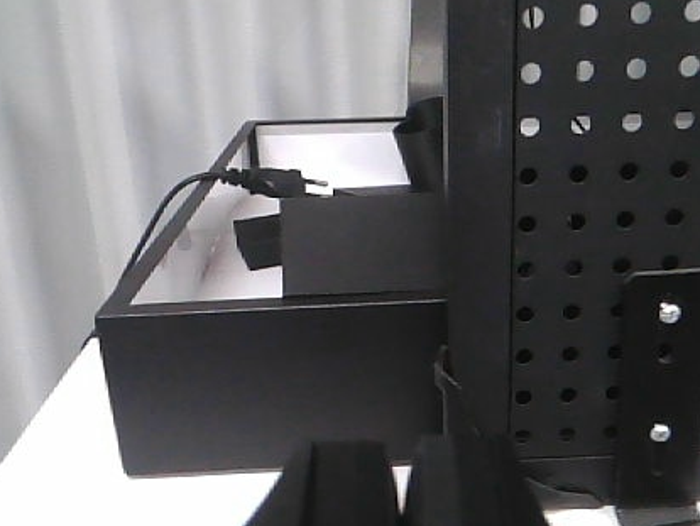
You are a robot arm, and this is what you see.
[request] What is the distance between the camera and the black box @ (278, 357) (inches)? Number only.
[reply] 12.6
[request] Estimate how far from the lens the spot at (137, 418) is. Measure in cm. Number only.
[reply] 33.1
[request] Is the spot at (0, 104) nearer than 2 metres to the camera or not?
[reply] yep
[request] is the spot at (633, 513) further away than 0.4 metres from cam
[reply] nope
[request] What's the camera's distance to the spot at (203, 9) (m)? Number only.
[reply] 0.980
